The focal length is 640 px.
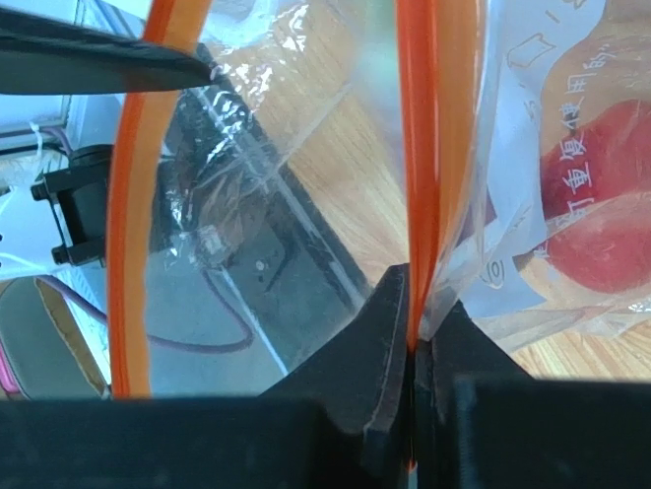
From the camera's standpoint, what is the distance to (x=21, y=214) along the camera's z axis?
1.546 feet

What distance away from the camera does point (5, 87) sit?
0.16 meters

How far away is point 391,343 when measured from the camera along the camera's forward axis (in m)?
0.10

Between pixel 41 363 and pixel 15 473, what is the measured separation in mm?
1598

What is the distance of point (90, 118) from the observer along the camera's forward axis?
0.78 metres

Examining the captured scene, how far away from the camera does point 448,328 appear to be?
103 mm

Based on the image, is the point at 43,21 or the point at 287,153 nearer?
the point at 43,21

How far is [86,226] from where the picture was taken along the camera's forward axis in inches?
19.24

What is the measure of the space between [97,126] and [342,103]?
42.6 cm

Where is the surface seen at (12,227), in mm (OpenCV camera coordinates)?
(-213, -13, 469)

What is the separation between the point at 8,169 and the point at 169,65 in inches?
30.20

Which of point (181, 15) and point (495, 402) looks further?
point (181, 15)

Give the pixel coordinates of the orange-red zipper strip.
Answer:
(414, 75)

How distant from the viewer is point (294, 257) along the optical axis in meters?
0.54

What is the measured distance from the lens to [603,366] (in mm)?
337

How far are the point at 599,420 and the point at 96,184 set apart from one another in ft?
1.63

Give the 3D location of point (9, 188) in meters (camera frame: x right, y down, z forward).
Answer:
(-0.218, -0.040, 0.473)

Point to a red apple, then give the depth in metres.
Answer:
(621, 215), 0.246 metres

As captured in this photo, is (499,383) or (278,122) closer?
(499,383)
